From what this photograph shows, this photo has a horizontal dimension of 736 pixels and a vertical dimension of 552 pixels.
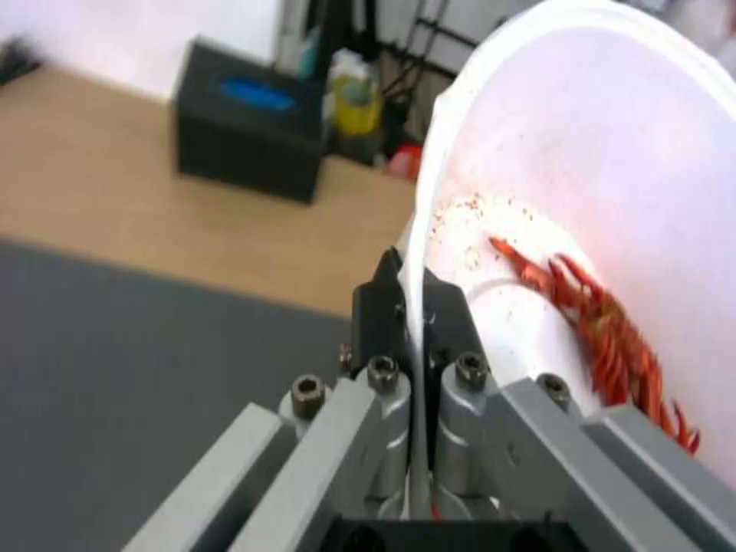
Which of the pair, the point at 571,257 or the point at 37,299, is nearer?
the point at 571,257

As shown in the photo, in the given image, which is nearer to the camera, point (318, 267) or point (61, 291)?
point (61, 291)

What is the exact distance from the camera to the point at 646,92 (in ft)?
0.597

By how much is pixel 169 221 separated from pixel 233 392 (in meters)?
0.216

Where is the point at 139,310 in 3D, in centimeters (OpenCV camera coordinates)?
(-26.9, 3.0, 43.9)

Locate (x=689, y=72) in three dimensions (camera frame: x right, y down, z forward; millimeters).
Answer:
(151, -72, 173)

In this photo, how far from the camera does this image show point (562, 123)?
0.194 m

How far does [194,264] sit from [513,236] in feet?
1.386

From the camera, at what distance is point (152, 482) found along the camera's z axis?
0.362m

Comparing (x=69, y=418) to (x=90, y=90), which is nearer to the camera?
(x=69, y=418)

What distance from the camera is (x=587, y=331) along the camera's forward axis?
0.672ft

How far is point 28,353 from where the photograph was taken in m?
0.378

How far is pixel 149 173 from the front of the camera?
54.4 cm

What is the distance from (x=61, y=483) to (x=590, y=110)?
468mm

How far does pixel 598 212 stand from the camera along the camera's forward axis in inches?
8.57

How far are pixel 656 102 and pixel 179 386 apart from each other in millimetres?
449

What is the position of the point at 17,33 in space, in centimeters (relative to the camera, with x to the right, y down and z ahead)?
(-48.2, -25.2, 51.1)

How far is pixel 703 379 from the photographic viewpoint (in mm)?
197

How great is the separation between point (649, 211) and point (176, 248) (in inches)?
19.94

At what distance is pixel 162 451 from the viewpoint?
1.240ft

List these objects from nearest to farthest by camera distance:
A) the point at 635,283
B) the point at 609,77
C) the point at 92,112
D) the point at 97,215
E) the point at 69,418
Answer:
the point at 609,77
the point at 635,283
the point at 69,418
the point at 97,215
the point at 92,112

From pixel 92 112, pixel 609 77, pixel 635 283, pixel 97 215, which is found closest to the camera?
pixel 609 77

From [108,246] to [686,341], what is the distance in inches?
22.38
